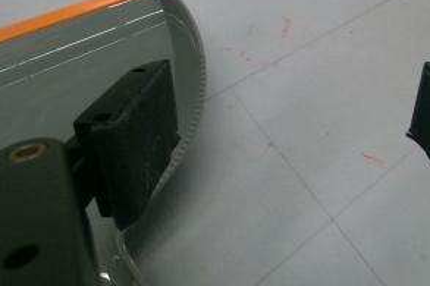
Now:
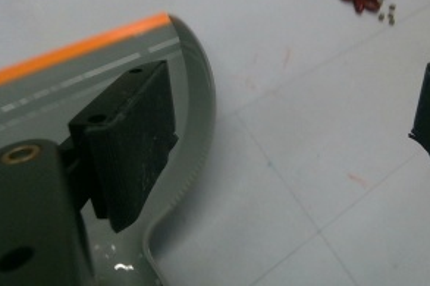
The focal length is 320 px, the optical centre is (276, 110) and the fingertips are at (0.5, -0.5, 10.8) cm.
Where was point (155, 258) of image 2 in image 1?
[135, 258]
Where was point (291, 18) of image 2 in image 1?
out of view
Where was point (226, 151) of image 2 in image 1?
[220, 131]
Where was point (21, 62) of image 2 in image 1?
out of view
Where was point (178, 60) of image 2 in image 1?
[162, 33]
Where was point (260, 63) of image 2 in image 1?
[256, 34]
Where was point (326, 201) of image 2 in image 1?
[338, 185]
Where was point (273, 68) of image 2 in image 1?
[271, 39]
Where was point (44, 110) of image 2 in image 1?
[9, 85]
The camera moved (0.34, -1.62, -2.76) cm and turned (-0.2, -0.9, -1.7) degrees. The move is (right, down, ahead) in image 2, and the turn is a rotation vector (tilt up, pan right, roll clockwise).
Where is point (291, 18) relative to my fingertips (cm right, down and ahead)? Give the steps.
Match in image 1: out of view, so can't triangulate
Depth ≈ 25.9 cm
Right of the camera = (x − centre x) × depth / focal length = (291 − 276) × 25.9 / 320 = 1.2 cm
Down from the camera = (y − centre y) × depth / focal length = (18 − 110) × 25.9 / 320 = -7.4 cm
Offset = (right, down, depth) − fingertips = (1.2, -7.4, 25.9) − (0.5, -0.5, 10.8) = (0.7, -6.9, 15.1) cm
Between the fingers? no
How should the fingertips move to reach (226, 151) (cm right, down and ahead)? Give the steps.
Match in image 1: (220, 131)
Lens distortion: small
Without the rotation = (220, 131) rotated by (0.2, 0.9, 1.7) degrees = (225, 128)
Disparity in y = 128 − 151 = -23 px
Pixels from centre = 128 − 110 = 18 px
Depth = (focal length × move down − pixels from centre × move ahead) / disparity = (320 × (-1.62) − 18 × (-2.76)) / (-23) = (-518.4 − (-49.68)) / (-23) = -468.72 / (-23) = 20.4 cm
Right of the camera = (x − centre x) × depth / focal length = (226 − 276) × 20.4 / 320 = -3.2 cm
Down from the camera = (y − centre y) × depth / focal length = (151 − 110) × 20.4 / 320 = 2.6 cm
Offset = (right, down, depth) − fingertips = (-3.2, 2.6, 20.4) − (0.5, -0.5, 10.8) = (-3.7, 3.1, 9.6) cm
Between the fingers? no
